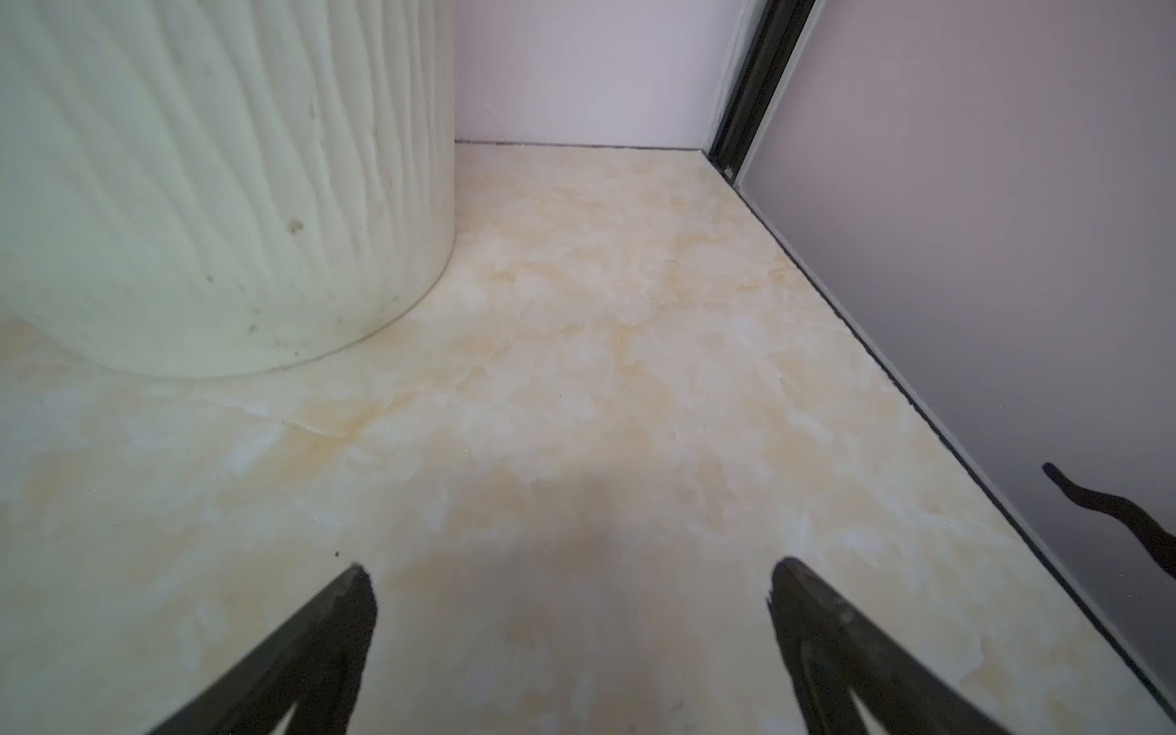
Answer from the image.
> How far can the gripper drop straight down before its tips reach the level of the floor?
2.9 in
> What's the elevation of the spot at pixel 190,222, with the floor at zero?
3.3 in
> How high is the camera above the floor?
7.0 in
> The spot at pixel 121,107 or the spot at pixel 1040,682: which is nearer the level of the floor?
The spot at pixel 1040,682
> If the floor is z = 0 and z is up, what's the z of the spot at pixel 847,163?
1.8 in
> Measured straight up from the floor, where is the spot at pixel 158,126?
4.5 in
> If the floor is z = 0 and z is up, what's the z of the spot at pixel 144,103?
4.7 in
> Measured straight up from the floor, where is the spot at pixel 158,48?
5.2 in
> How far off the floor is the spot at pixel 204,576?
0.0 in
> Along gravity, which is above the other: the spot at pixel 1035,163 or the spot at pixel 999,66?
The spot at pixel 999,66
